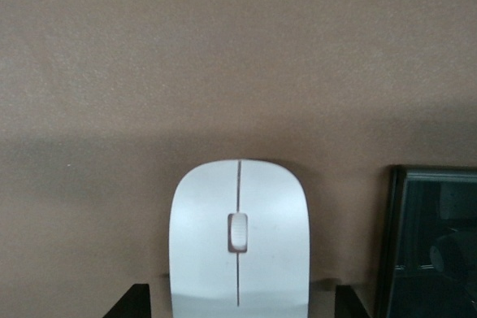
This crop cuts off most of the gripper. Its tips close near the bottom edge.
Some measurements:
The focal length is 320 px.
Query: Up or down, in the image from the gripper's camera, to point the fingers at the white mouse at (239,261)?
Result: Up, in the image.
